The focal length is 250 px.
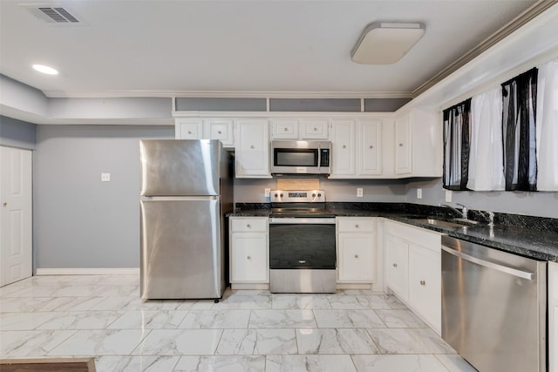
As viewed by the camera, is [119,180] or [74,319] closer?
[74,319]

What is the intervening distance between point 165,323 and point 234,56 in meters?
2.49

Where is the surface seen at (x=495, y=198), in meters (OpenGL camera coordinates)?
(1.79, -0.10, -2.04)

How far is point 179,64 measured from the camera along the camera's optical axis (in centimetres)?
242

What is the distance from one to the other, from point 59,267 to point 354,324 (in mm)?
3908

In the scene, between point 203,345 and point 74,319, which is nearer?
point 203,345

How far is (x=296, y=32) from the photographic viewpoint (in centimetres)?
192

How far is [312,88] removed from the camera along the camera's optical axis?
3.01 meters

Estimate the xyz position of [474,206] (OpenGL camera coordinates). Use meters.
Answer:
(1.79, -0.18, -2.26)

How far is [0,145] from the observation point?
304 cm

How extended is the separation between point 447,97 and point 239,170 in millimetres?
2294

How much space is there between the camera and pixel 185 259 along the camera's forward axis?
258 centimetres

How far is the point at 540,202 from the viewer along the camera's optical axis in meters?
1.71

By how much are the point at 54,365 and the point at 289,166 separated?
258 centimetres

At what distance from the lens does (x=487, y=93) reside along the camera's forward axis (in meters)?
2.03

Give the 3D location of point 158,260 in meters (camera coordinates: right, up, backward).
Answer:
(-1.26, -0.78, -2.58)

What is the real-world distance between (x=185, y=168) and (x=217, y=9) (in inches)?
56.8

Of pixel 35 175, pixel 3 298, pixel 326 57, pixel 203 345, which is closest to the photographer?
pixel 203 345

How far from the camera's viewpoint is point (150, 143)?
2533 mm

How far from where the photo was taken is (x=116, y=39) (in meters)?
2.01

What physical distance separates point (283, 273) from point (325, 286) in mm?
489

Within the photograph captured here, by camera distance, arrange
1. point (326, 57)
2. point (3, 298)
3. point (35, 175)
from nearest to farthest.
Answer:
point (326, 57) → point (3, 298) → point (35, 175)

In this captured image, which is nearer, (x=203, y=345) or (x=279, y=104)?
(x=203, y=345)
